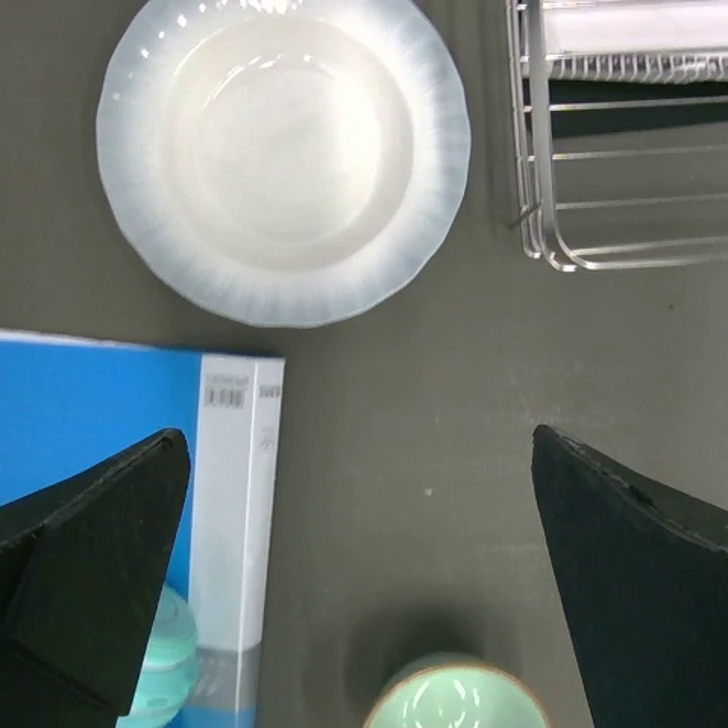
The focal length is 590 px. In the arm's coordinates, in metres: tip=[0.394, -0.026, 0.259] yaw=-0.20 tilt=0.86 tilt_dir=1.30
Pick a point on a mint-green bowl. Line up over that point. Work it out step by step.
Mint-green bowl: pixel (455, 702)
Going straight down, the gripper lands at: (331, 388)
Error right in the picture ~ 0.075 m
Error up in the picture ~ -0.195 m
Picture right, in the arm's axes = (cos(yaw), sin(yaw)) = (cos(-0.20), sin(-0.20)) = (0.980, -0.199)
Picture up, in the arm's axes = (-sin(yaw), cos(yaw)) = (0.199, 0.980)
Move = error right * picture right + error up * picture up = 0.075 * (0.980, -0.199) + (-0.195) * (0.199, 0.980) = (0.035, -0.206) m
Goal = tip + move = (0.394, -0.026) + (0.035, -0.206) = (0.429, -0.232) m
Length of the move = sqrt(0.035**2 + (-0.206)**2) = 0.209 m
Lined up before moving (within 0.02 m)? 0.209 >= 0.02, so no
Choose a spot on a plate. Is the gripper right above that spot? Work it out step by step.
Plate: pixel (287, 152)
Going straight down, the gripper lands at: (331, 388)
Error right in the picture ~ -0.027 m
Error up in the picture ~ 0.143 m
Picture right, in the arm's axes = (cos(yaw), sin(yaw)) = (cos(-0.20), sin(-0.20)) = (0.980, -0.199)
Picture up, in the arm's axes = (-sin(yaw), cos(yaw)) = (0.199, 0.980)
Move = error right * picture right + error up * picture up = -0.027 * (0.980, -0.199) + 0.143 * (0.199, 0.980) = (0.002, 0.146) m
Goal = tip + move = (0.394, -0.026) + (0.002, 0.146) = (0.396, 0.120) m
Length of the move = sqrt(0.002**2 + 0.146**2) = 0.146 m
Lined up (within 0.02 m)? 0.146 >= 0.02, so no
